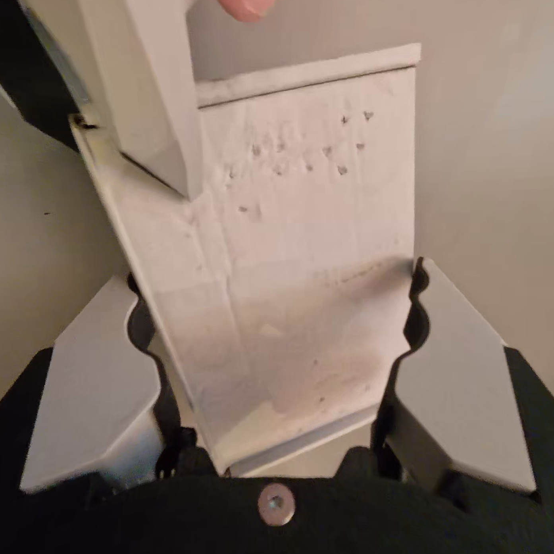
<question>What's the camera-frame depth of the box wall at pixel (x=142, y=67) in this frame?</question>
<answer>5.7 centimetres</answer>
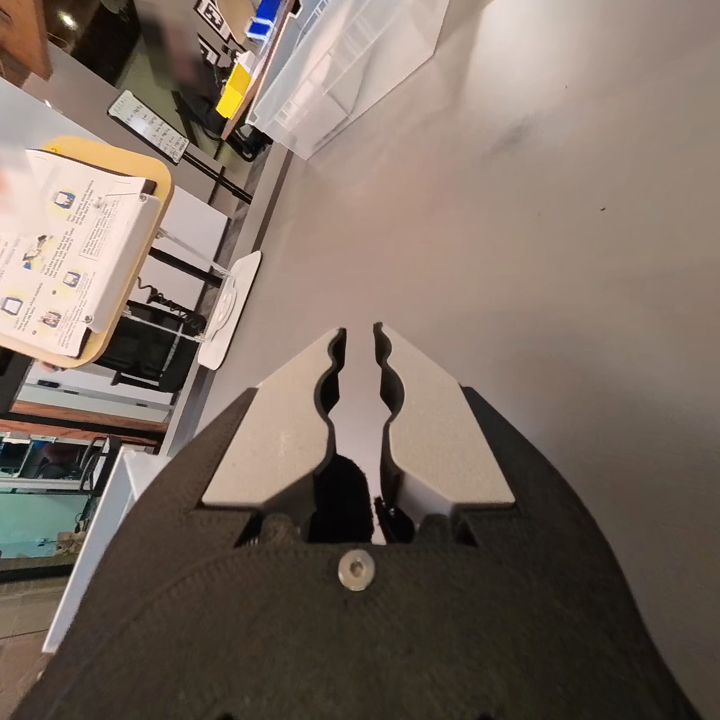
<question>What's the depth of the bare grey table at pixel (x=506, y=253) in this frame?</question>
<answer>18.4 centimetres</answer>
